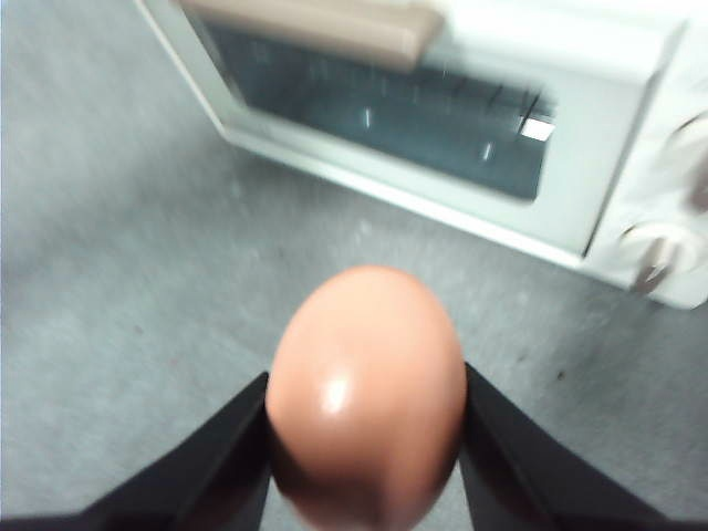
Work out whether the point at (604, 236) or the egg at (365, 392) is the more distant one.
The point at (604, 236)
How far back from the lens is the point at (278, 511)?
11.9 inches
I need the actual distance from the egg at (365, 392) to the point at (278, 511), not the on-screen one.
10.1 inches
From the camera's point of view, is the point at (174, 82) or the point at (660, 399) farther away?
The point at (174, 82)
What depth does the camera see the point at (41, 153) at?
19.6 inches
From the camera, how far is the point at (292, 433)?
3.5 inches
I want to know how far the point at (636, 323) is from the camera.
12.3 inches
